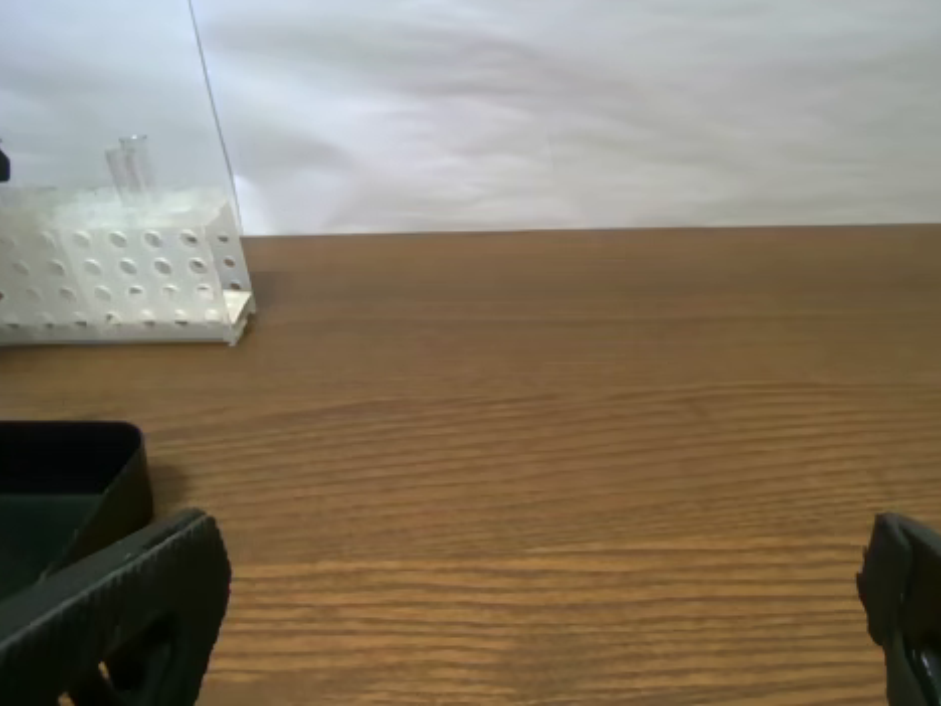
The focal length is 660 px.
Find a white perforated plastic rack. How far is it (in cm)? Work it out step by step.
Position in the image: (95, 264)
Opposite edges: (80, 189), (84, 342)
Size in the image = √((84 - 80)² + (342 - 189)²) = 153 px
True size ≈ 10.3 cm
Depth = focal length · true size / size in the image = 660 · 10.3 / 153 = 44.4 cm
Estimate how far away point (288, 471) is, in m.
0.353
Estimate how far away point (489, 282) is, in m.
0.542
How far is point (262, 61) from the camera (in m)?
0.535
